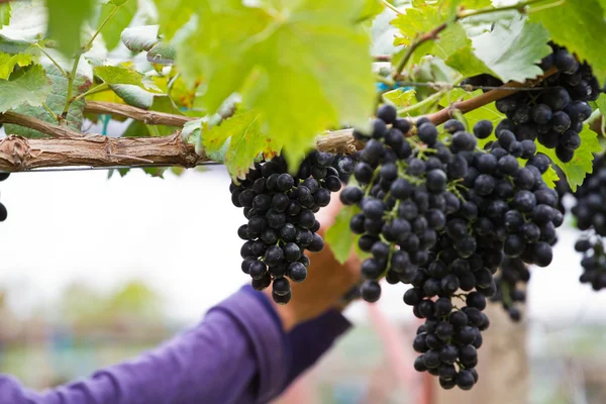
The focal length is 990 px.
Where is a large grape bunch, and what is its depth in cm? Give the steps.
Location: (448, 227)
Edge pixels: (446, 122), (457, 385)
Span in the image = sqrt((457 - 446)^2 + (385 - 122)^2) = 263 px
Physical span: about 24.3 cm
Distance from the camera = focal length * physical span / span in the image = 990 * 24.3 / 263 = 91.5 cm
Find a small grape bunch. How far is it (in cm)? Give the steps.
Location: (284, 218)
Edge pixels: (260, 289), (312, 152)
Span in the image = sqrt((312 - 260)^2 + (289 - 152)^2) = 147 px
Physical span: about 15.5 cm
Distance from the camera = focal length * physical span / span in the image = 990 * 15.5 / 147 = 104.4 cm
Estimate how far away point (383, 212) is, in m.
0.86
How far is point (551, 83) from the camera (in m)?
0.98
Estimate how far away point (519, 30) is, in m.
0.97
